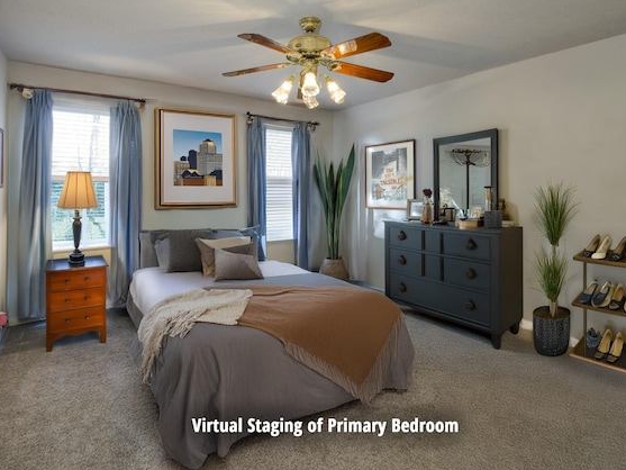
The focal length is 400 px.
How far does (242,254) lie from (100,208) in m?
1.77

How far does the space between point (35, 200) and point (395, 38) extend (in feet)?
11.4

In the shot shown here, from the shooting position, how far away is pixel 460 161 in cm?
414

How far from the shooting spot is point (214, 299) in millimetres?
2545

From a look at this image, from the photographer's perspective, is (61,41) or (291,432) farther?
(61,41)

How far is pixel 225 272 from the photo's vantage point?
3262mm

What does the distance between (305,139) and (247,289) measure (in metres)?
3.04

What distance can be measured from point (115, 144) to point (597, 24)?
423 cm

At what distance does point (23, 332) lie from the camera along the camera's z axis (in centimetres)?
353

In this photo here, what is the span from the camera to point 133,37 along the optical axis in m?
3.03

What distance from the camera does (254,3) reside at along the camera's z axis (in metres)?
2.51

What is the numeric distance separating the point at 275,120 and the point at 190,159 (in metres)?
1.26

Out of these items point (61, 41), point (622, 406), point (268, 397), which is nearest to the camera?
point (268, 397)

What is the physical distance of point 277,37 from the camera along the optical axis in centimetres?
301

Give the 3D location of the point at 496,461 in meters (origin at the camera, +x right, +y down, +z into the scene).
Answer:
(0.88, 1.09, 1.94)

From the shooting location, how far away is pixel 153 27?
2851 millimetres

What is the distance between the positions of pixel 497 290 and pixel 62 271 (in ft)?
11.8

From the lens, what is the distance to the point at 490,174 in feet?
12.7

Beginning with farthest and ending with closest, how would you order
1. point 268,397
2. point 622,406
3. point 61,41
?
point 61,41 > point 622,406 > point 268,397

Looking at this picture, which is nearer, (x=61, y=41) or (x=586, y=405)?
(x=586, y=405)

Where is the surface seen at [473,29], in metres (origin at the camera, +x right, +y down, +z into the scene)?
(1.17, -1.49, 2.94)

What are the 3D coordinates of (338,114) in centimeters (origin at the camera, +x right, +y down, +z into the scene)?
(36, -171, 563)
